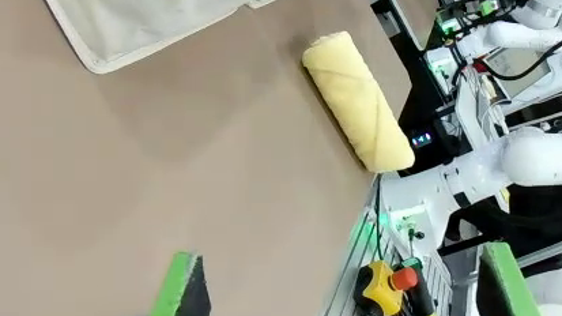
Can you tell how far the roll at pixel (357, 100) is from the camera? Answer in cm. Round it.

Somewhere near 70 cm.

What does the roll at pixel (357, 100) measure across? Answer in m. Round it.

I'd put it at 0.08 m.

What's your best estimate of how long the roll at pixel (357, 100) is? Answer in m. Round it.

Roughly 0.22 m.

